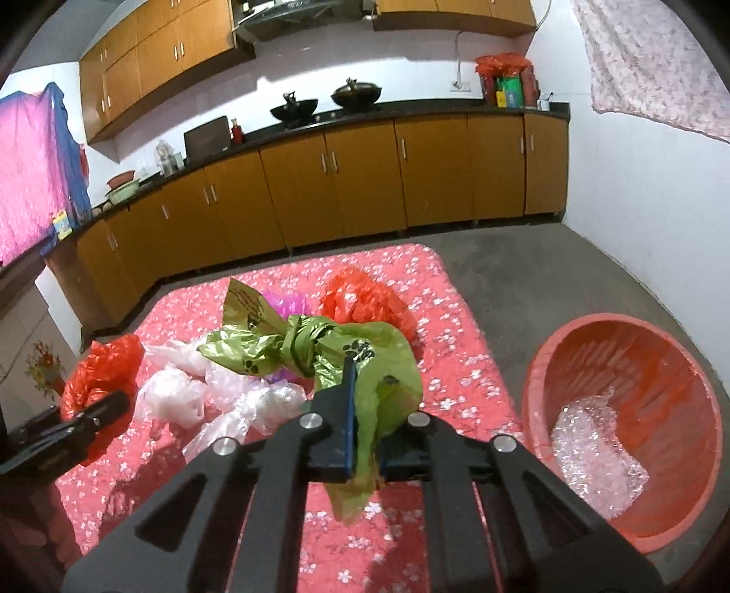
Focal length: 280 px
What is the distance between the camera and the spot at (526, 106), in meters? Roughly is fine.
1.35 m
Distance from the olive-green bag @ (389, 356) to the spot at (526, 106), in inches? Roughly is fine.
84 in
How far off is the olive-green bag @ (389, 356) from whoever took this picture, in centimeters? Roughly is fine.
12 cm
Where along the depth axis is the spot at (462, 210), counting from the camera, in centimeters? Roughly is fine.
156 cm
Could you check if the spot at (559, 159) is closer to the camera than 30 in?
Nope
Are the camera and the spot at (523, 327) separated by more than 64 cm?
Yep
